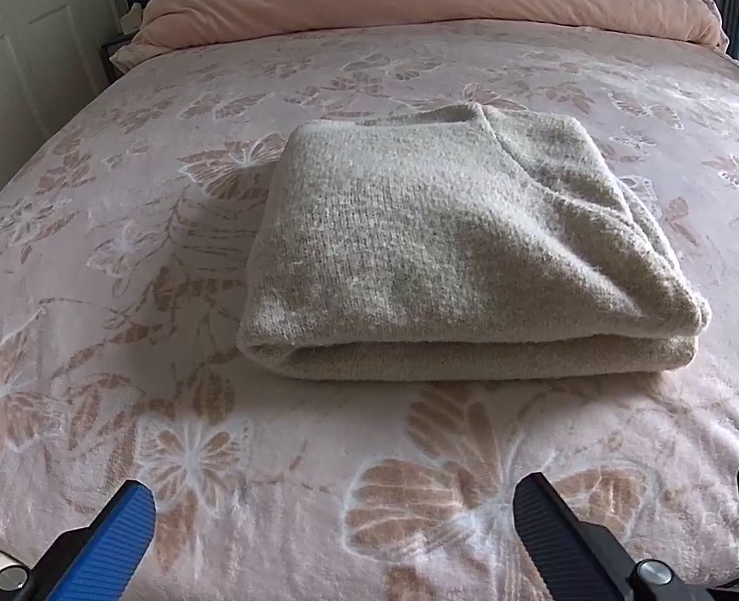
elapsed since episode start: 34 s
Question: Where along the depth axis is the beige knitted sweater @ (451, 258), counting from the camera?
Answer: It's about 21.9 cm away.

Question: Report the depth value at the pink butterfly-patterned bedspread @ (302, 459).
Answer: Maybe 21.1 cm.

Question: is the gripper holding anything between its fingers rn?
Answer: No, the fingers are open with nothing held between them.

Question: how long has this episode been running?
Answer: 34 seconds

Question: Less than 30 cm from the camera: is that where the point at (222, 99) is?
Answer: No

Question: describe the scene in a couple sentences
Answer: A folded, light beige knit garment is lying on a bed with a pale pink cover that has butterflies and leafy sprigs on it. A pinker pillow or roll of bedding runs along the far end, and a white panelled surface is at the upper left. Two gripper fingers poke in from the bottom, the left one with a blue ribbed pad.

